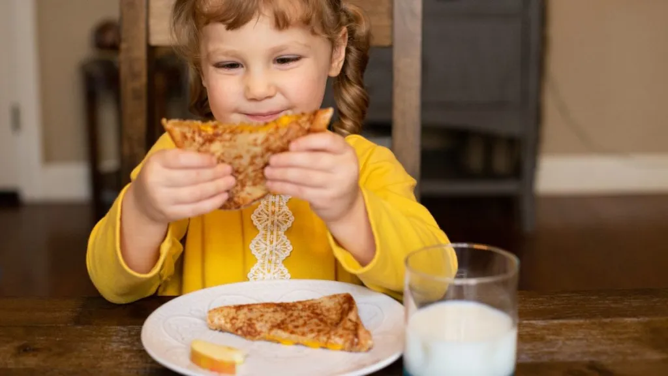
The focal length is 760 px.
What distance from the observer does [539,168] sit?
3588 millimetres

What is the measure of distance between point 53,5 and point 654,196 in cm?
287

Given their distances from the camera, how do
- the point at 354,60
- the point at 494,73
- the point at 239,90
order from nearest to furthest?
the point at 239,90 → the point at 354,60 → the point at 494,73

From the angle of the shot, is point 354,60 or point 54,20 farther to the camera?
point 54,20

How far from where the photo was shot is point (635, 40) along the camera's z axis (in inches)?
137

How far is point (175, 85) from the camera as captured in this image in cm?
332

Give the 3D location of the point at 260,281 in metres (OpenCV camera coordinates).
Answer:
(-0.09, 0.11, 0.89)

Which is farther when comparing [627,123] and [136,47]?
[627,123]

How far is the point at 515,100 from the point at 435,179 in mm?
478

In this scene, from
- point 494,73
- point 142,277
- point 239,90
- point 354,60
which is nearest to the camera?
point 142,277

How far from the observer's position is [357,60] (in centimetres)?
126

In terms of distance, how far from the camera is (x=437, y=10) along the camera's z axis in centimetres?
293

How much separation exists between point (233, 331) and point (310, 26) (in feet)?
1.61

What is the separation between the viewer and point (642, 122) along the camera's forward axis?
3566 mm

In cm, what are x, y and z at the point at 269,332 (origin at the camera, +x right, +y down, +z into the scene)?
(-6, 14, 74)

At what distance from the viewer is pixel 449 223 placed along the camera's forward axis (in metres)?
3.11

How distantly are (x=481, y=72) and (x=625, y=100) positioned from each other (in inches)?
37.4

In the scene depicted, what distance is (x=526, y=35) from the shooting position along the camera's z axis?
117 inches

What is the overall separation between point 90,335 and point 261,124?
0.29 metres

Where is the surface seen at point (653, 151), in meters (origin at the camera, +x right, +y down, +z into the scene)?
(1.52, -0.18, 3.59)

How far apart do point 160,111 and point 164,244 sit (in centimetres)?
223

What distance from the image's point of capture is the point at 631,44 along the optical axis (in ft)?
11.5
